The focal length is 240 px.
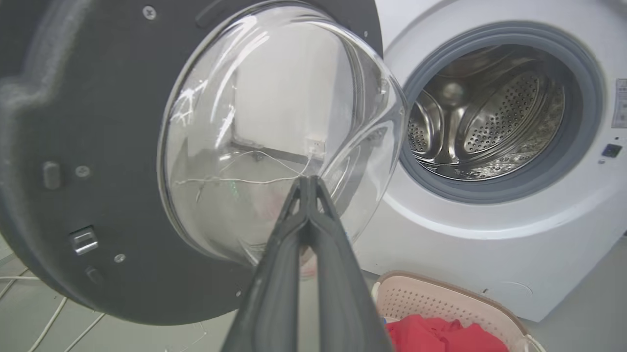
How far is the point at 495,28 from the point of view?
1.235 ft

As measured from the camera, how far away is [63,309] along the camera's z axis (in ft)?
1.803

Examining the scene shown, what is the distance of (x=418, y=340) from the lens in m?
0.445

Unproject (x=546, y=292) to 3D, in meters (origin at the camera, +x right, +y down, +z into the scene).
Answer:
(0.544, 0.288, 0.526)

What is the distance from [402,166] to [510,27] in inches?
11.81

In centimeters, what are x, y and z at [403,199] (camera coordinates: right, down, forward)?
(21.4, 7.2, 56.0)

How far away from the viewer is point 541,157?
1.485ft

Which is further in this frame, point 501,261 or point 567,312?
point 567,312

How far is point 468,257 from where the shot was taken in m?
0.551

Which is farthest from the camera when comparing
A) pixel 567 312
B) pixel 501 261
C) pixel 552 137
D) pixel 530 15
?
pixel 567 312

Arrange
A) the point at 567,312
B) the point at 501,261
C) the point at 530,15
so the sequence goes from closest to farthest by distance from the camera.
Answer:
the point at 530,15
the point at 501,261
the point at 567,312

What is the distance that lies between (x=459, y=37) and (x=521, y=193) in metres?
0.331

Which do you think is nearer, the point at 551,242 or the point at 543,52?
the point at 543,52

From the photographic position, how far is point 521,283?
0.536 m

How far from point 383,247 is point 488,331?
27.2 cm

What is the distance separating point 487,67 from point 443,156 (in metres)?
0.307

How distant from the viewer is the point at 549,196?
0.454 m

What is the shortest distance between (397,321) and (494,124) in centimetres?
65.6

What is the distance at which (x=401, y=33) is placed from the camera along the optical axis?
1.358 feet

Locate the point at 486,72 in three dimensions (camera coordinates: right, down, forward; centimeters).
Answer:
(51.5, -28.6, 69.1)

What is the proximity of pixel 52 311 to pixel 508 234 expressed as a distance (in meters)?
1.070

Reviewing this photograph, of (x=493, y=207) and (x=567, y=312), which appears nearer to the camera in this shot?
(x=493, y=207)

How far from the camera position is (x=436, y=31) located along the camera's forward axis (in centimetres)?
40.9
